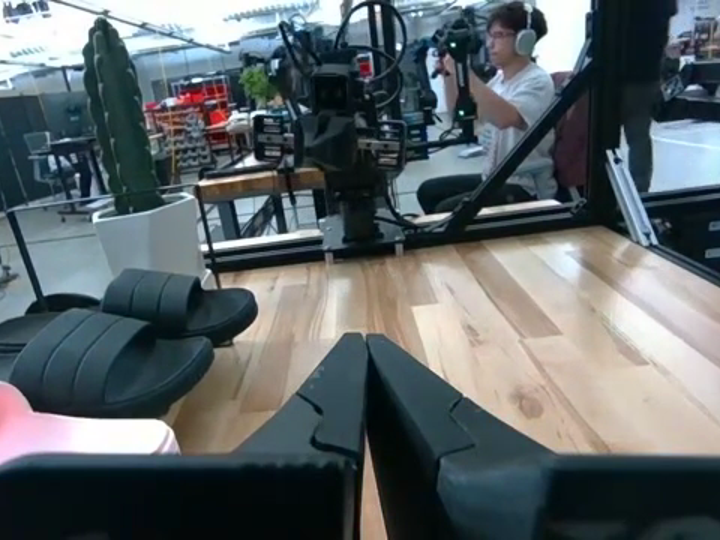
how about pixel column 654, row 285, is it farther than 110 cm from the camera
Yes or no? no
